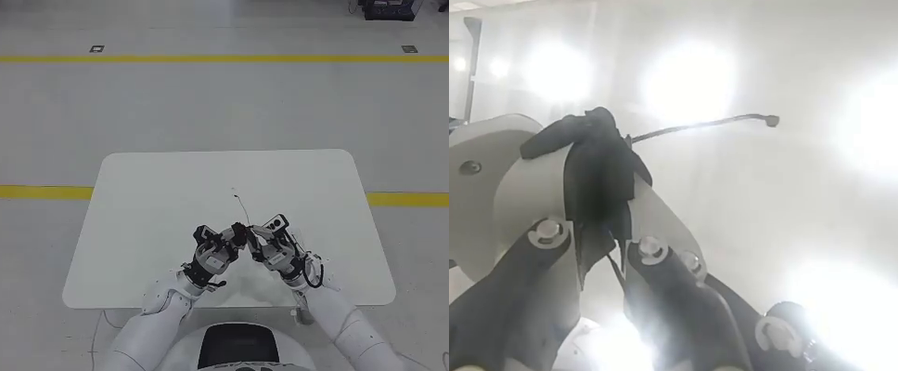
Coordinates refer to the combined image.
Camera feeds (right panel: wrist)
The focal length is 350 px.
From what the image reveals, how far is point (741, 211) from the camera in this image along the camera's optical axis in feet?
15.949

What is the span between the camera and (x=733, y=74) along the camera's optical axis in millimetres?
4536

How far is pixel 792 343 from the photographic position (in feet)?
0.261

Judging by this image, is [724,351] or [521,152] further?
[521,152]

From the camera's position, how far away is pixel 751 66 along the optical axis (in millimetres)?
4465

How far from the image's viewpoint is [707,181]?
4.877 m

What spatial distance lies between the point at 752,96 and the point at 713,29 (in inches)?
39.62

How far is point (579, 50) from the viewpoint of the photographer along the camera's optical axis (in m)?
5.118

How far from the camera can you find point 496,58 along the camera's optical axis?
5400mm

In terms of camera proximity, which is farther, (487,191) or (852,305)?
(852,305)

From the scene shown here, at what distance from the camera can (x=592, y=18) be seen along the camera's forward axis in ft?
16.405

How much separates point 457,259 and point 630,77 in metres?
5.113

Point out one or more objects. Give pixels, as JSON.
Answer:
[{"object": "strip", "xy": [741, 117]}]

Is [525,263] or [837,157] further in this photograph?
[837,157]

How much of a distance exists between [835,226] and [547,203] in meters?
4.912

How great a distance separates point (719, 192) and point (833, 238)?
4.448 ft

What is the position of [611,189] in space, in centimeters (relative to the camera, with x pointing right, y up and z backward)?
(-2.2, -0.1, -11.5)

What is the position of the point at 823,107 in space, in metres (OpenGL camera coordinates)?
(1.632, 0.914, -4.376)
